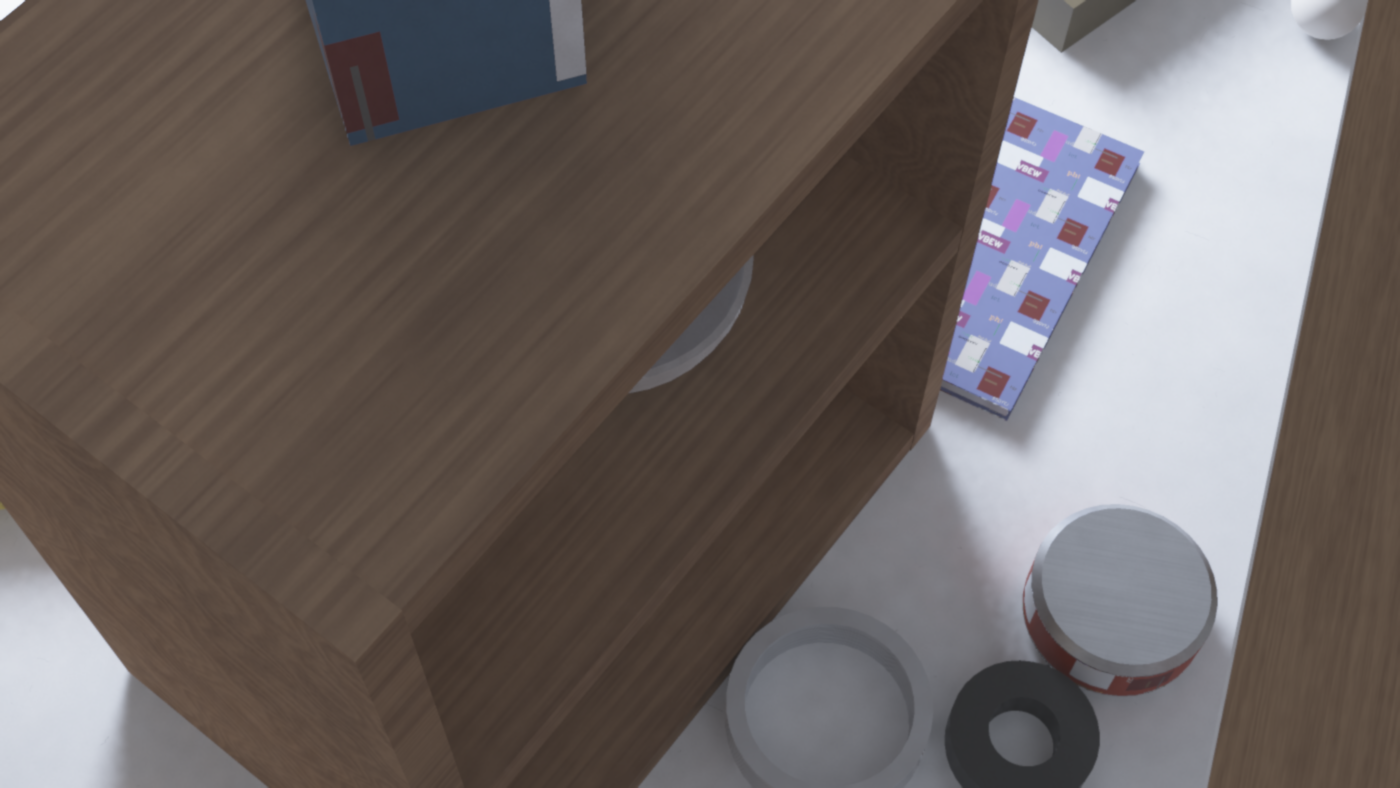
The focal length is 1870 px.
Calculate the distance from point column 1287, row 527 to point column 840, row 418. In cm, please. 96.1 centimeters
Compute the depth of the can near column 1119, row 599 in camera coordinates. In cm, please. 84.8 centimeters
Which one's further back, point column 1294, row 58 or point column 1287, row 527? point column 1287, row 527
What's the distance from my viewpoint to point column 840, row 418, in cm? 91.1 centimeters
